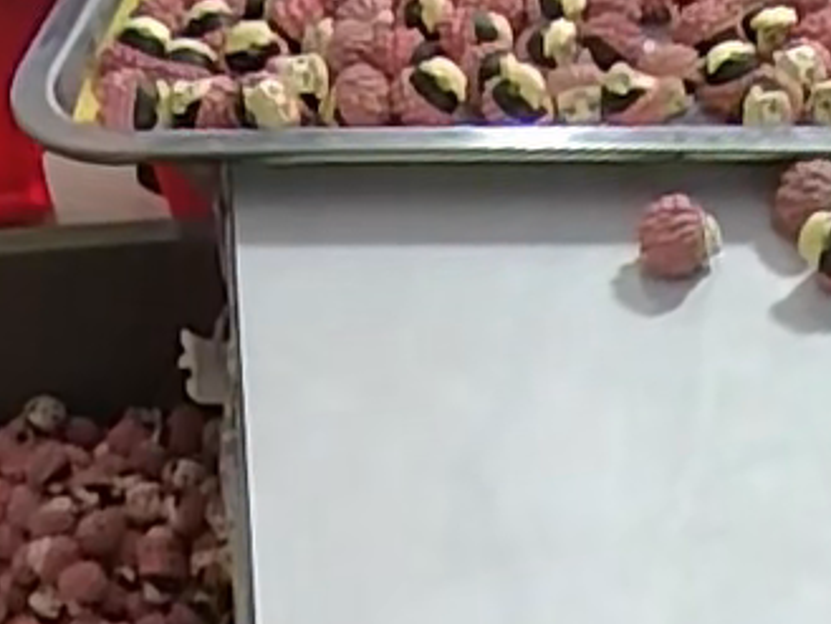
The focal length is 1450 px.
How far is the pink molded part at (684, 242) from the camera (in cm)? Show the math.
Edge pixels: (678, 192), (678, 281)
True span: about 2.3 cm
Span in the image = 281 - 192 = 89 px
Distance = focal length * true span / span in the image = 1450 * 2.3 / 89 = 37.5 cm
